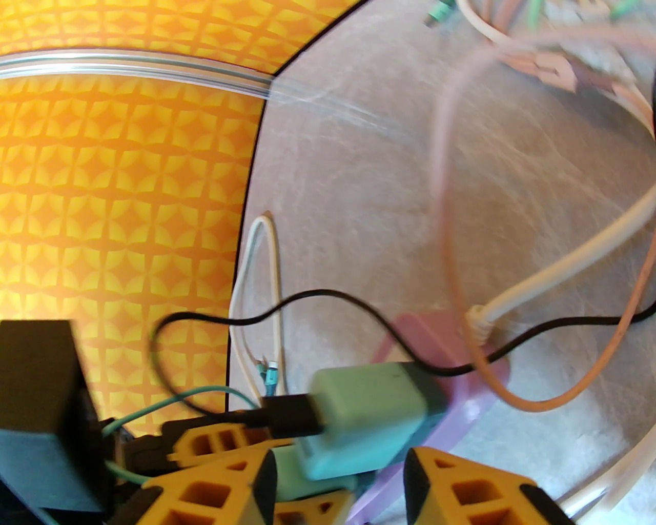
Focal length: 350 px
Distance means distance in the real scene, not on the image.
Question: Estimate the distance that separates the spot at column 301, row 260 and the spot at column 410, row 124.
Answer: About 15.3cm

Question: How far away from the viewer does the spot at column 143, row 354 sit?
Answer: About 47.1cm

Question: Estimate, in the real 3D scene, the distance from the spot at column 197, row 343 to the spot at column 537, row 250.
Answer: About 50.6cm

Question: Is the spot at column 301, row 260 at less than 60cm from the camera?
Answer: Yes

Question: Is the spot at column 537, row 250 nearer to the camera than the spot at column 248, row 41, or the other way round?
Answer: The spot at column 537, row 250

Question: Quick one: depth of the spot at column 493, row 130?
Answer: About 13.6cm

